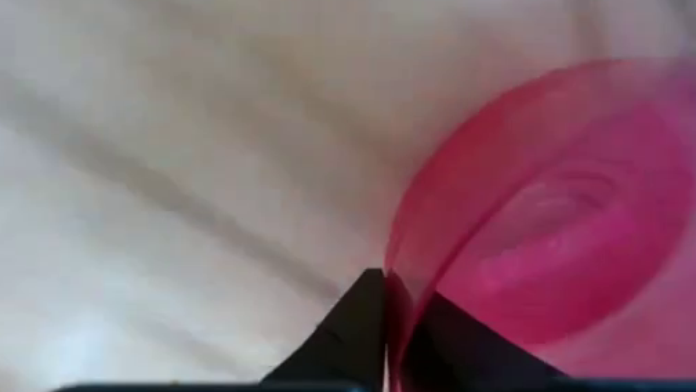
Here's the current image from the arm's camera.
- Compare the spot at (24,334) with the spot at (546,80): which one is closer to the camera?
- The spot at (546,80)
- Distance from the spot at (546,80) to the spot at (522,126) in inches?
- 0.5 inches
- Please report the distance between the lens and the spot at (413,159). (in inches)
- 4.6 inches
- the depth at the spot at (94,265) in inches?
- 4.9 inches
